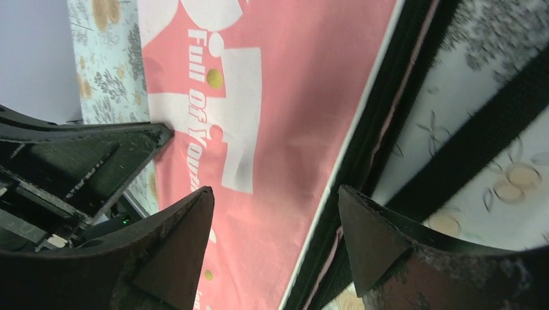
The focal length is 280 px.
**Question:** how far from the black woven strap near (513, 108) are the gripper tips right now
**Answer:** around 10.7 cm

